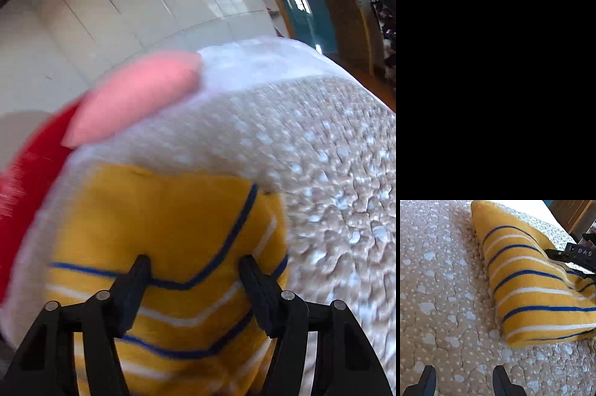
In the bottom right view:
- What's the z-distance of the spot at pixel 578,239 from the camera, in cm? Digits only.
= 233.3
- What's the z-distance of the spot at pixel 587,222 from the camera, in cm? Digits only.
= 215.2
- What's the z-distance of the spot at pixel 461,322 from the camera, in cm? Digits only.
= 20.1
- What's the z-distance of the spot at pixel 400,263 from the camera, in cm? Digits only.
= 21.9
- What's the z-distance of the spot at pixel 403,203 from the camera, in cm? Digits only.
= 33.4
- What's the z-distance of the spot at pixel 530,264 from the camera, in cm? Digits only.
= 22.8
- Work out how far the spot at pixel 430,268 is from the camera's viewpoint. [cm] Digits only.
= 23.5
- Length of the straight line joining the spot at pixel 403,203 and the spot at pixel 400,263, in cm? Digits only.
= 22.4
